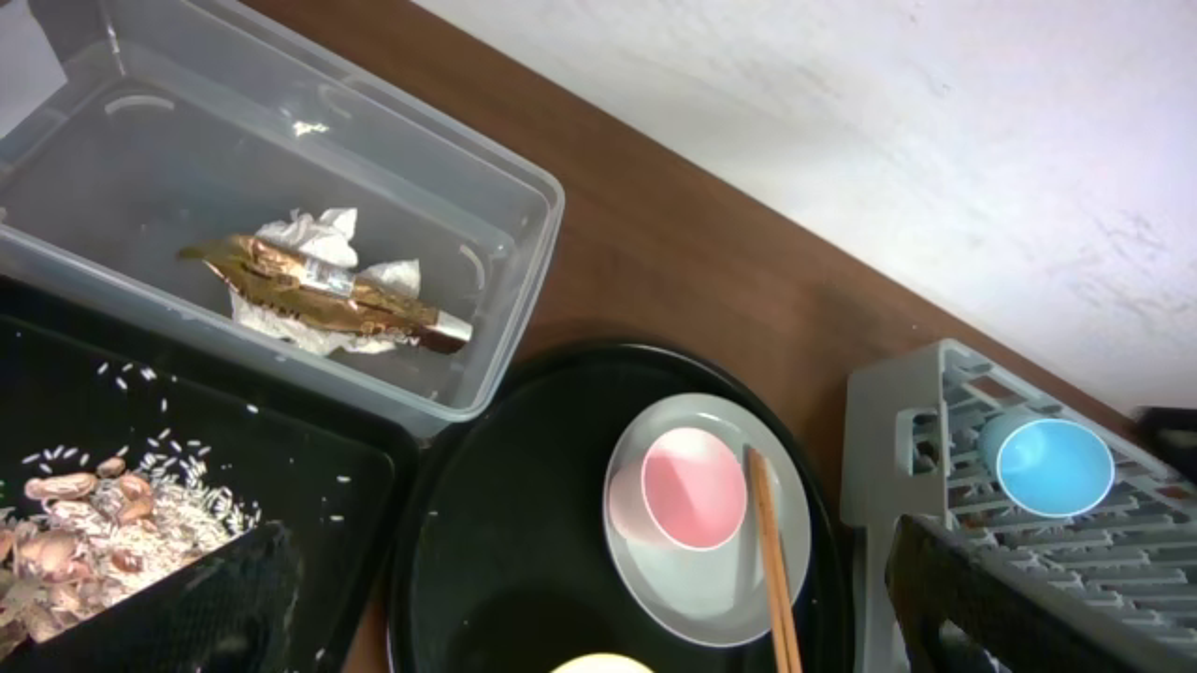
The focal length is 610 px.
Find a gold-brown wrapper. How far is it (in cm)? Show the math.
Pixel: (285, 281)
Opposite edges: (312, 327), (335, 267)
Apparent span = √((335 - 312)² + (327 - 267)²) = 64 px
Real span ≈ 3.9 cm
Depth = focal length × real span / apparent span = 610 × 3.9 / 64 = 37.2 cm
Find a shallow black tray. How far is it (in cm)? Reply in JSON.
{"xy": [513, 601], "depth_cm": 40.6}
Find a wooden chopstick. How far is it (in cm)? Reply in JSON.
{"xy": [778, 627], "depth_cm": 44.4}
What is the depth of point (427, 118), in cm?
39.5
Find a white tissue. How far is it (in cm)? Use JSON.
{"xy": [313, 236], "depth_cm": 38.1}
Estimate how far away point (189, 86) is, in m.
0.422
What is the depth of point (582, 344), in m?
0.483
